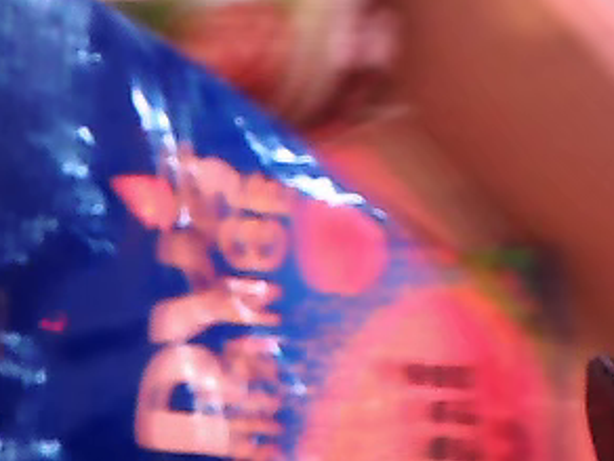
Operator: From where this photo was taken, how far away is pixel <533, 49> (mm)? Format: JSON
Robot: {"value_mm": 193}
Operator: Say whether pixel <596, 259> is located less than 300 millimetres from the camera that shot this. Format: JSON
Robot: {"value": true}
Operator: Could you check if pixel <596, 154> is closer to the camera than 300 millimetres? Format: JSON
Robot: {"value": true}
Operator: distance from camera to pixel <387, 304> (mm)? Format: JSON
Robot: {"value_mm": 159}
Operator: please estimate depth for pixel <228, 78>
[mm] Format: JSON
Robot: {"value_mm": 163}
Operator: Let me know the depth of pixel <533, 291>. [mm] Format: JSON
Robot: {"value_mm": 229}
Operator: Need depth of pixel <612, 205> from the camera. [mm] Format: JSON
Robot: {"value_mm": 207}
